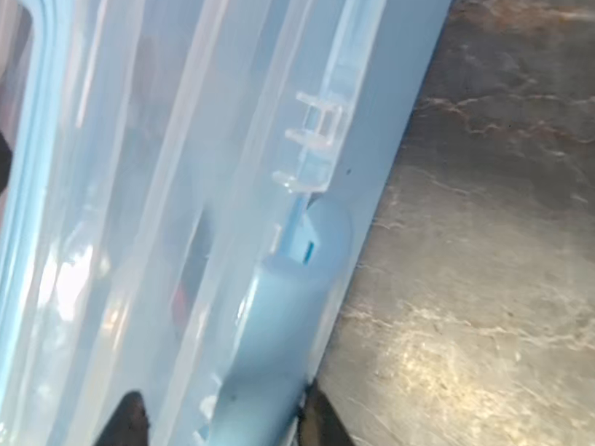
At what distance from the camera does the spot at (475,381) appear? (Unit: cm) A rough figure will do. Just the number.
18
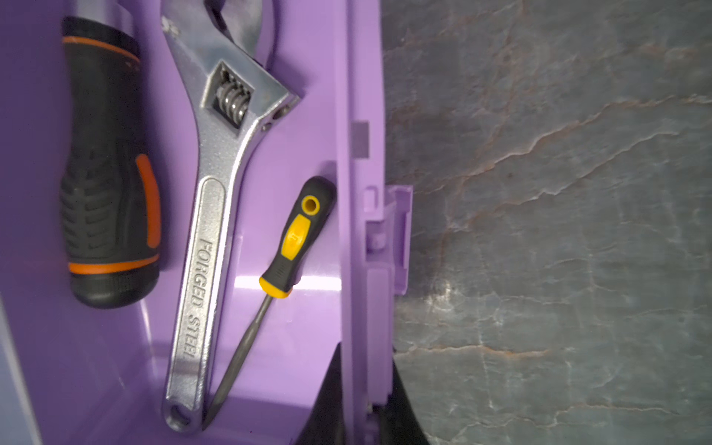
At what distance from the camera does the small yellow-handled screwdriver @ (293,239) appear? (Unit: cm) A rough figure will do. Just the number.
11
